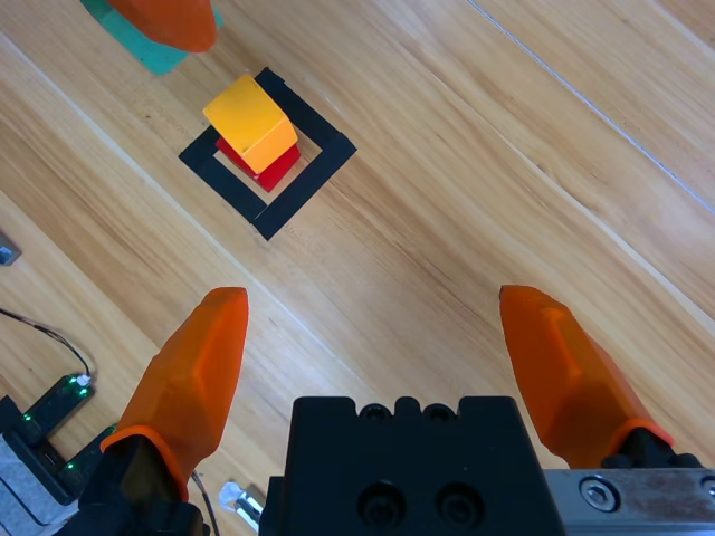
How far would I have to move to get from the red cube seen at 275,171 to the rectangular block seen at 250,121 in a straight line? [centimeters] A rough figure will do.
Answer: Around 6 centimeters, point to point.
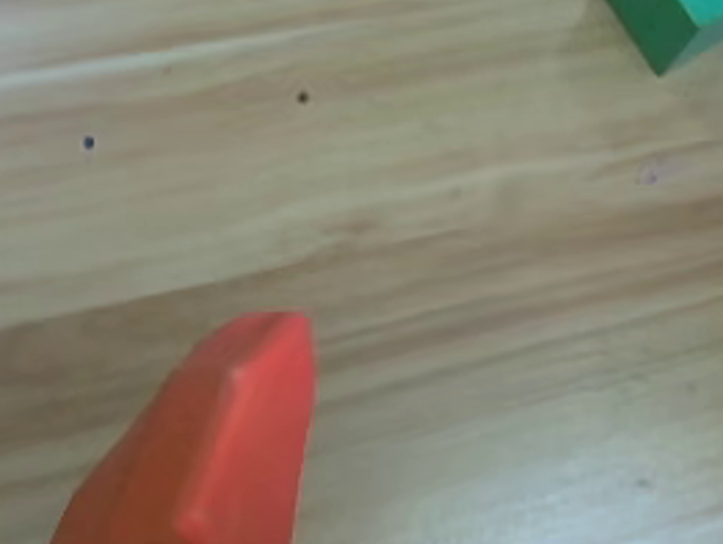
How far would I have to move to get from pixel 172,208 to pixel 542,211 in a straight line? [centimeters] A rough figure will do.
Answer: Around 12 centimeters, point to point.
